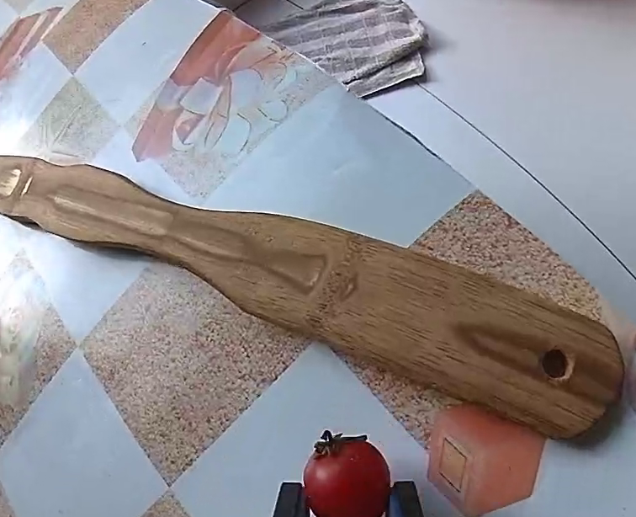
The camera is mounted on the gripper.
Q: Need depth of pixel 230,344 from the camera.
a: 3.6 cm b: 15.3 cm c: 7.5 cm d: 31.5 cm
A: b
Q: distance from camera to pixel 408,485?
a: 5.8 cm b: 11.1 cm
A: b
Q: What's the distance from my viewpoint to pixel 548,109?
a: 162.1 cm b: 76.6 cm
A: b
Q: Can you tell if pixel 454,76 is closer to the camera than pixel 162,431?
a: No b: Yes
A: a
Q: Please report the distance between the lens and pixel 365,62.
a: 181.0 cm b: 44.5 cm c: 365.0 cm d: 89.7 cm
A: d
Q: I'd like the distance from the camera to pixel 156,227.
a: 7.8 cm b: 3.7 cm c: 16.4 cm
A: c
